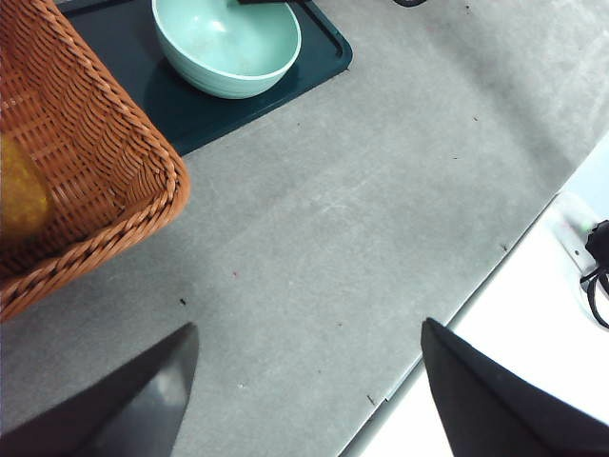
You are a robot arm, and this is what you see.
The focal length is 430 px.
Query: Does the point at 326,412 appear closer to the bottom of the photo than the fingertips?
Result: Yes.
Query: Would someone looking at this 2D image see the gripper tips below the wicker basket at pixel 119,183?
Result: Yes.
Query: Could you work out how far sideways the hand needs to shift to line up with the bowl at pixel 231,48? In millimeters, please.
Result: Should be 76 millimeters to the left.
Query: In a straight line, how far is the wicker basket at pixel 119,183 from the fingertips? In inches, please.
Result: Around 9.2 inches, I'd say.
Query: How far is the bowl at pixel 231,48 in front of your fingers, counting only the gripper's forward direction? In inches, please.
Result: Looks like 13.3 inches.
